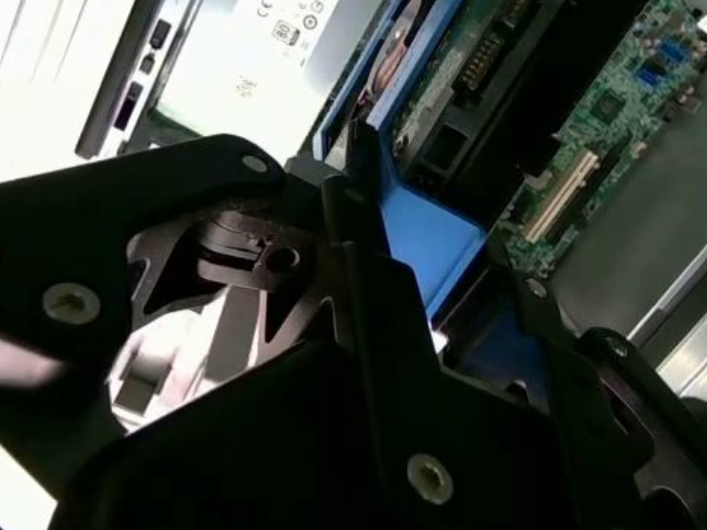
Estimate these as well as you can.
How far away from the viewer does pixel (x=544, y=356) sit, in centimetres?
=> Depth: 10.1 centimetres.
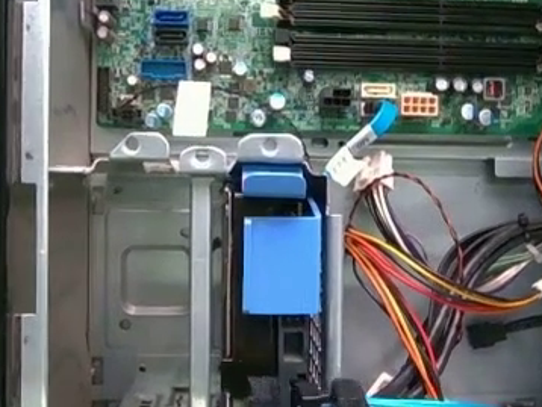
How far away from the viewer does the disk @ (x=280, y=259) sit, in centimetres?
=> Depth: 16.0 centimetres.
